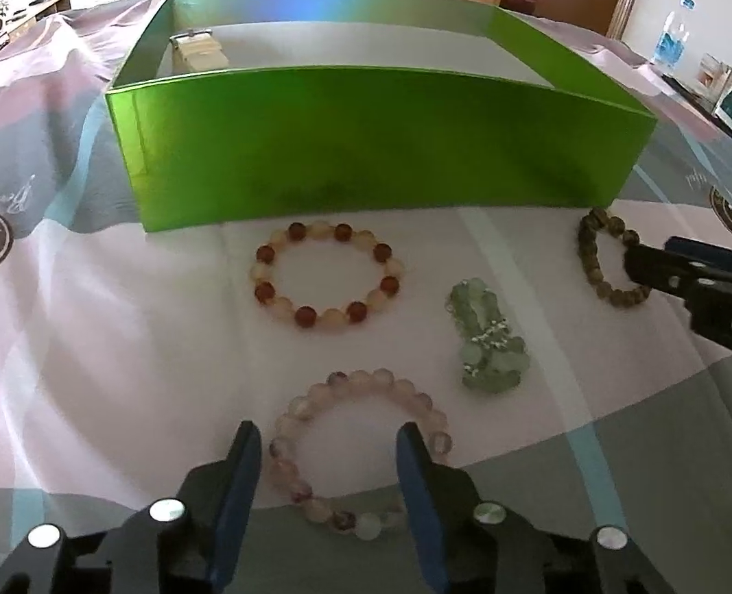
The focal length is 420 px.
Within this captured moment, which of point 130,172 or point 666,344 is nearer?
point 130,172

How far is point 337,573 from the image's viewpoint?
103mm

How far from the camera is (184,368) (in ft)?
0.443

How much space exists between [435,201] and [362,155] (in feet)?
0.168

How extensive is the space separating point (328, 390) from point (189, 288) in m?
0.069

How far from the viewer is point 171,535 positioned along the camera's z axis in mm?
64

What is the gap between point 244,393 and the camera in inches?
5.27

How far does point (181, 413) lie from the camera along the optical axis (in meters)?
0.125

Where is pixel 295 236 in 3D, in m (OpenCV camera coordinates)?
(-0.030, -0.026, 0.179)

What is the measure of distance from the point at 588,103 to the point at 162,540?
23.1 centimetres

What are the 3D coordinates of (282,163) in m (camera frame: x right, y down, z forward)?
(-0.033, -0.055, 0.163)

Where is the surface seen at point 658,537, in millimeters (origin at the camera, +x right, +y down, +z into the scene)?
(121, 92, 117)

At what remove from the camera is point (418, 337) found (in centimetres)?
15.9

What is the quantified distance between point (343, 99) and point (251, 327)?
0.092 m

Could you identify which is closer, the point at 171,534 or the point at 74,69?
the point at 171,534

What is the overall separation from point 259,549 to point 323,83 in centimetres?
15.6

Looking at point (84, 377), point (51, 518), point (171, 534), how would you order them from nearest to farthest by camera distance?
point (171, 534)
point (51, 518)
point (84, 377)

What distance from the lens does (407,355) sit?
15.3cm

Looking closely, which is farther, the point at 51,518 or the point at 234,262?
the point at 234,262

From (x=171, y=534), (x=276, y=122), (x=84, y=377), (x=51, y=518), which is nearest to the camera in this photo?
(x=171, y=534)

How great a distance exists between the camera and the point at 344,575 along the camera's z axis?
4.04 inches

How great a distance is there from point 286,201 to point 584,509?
6.85 inches

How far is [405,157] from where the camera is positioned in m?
0.177
